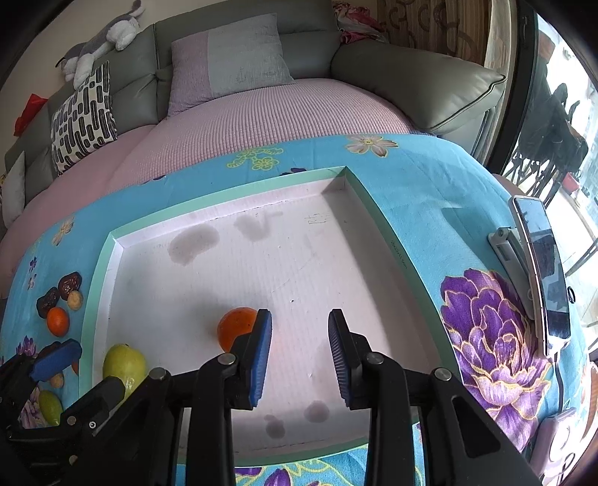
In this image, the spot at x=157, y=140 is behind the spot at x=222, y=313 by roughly 25 centimetres.
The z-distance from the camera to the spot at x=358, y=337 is 9 centimetres.
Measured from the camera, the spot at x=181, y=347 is 15 centimetres away.
